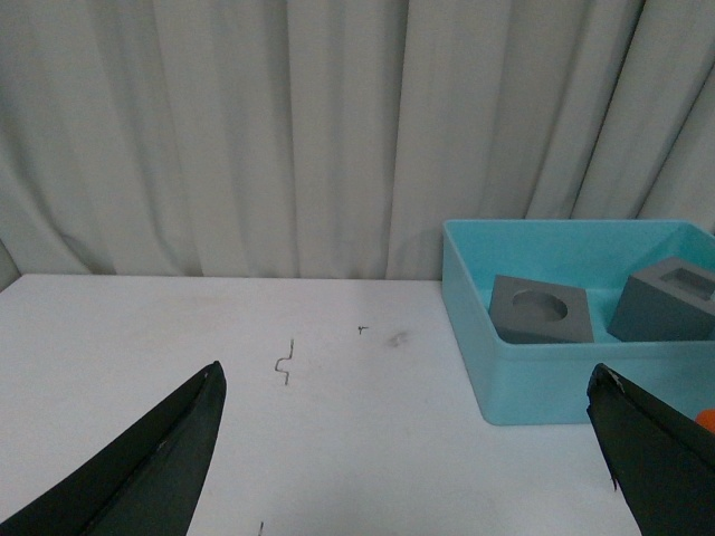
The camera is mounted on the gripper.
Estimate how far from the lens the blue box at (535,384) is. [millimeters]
approx. 377mm
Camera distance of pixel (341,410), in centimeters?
approx. 42.6cm
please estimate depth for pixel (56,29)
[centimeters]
approx. 43.3cm
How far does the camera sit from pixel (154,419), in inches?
approx. 3.1in
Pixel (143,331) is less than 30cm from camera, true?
no
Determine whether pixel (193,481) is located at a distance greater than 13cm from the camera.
no
